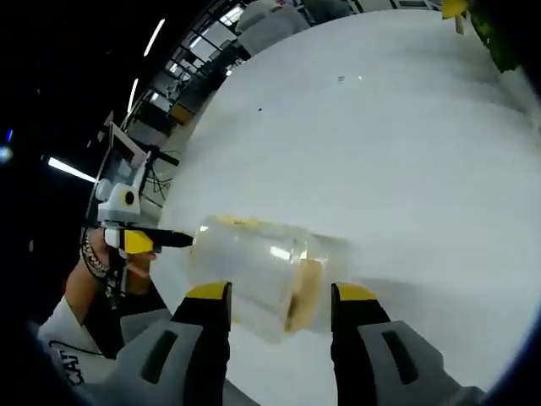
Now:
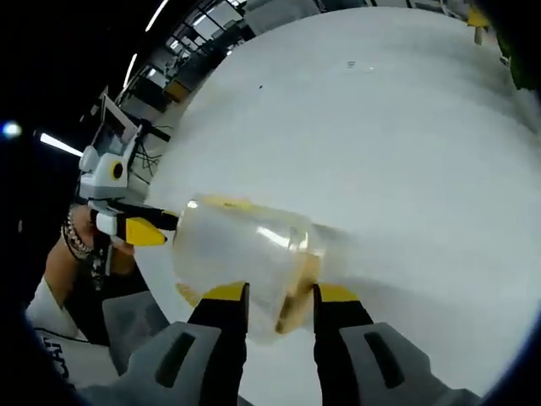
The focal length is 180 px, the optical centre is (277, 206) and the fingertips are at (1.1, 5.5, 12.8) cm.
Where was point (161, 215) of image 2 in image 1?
[173, 233]
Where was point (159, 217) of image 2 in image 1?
[171, 235]
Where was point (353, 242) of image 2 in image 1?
[354, 247]
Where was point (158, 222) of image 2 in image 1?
[171, 241]
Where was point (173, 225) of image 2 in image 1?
[188, 244]
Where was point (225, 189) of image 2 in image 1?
[233, 209]
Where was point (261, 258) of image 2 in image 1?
[267, 267]
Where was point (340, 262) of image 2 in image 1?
[342, 266]
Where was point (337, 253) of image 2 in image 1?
[339, 258]
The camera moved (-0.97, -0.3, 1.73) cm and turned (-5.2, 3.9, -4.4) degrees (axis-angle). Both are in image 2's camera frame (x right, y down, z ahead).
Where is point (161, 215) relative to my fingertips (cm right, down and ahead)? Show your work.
Same point in image 1: (173, 233)
Lens distortion: too large to triangulate
Depth by eye ≈ 21.0 cm
Right of the camera ≈ -16.0 cm
Down from the camera ≈ 1.3 cm
Offset = (right, down, depth) − fingertips = (-16.0, 1.3, 21.0) − (1.1, 5.5, 12.8) = (-17.1, -4.2, 8.2) cm
Between the fingers? no
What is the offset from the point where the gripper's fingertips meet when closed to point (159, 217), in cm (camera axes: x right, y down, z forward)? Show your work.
Same point in image 1: (171, 235)
Lens distortion: too large to triangulate
Depth by eye ≈ 20.8 cm
Right of the camera ≈ -16.3 cm
Down from the camera ≈ 1.6 cm
Offset = (right, down, depth) − fingertips = (-16.3, 1.6, 20.8) − (1.1, 5.5, 12.8) = (-17.4, -3.9, 8.0) cm
Between the fingers? no
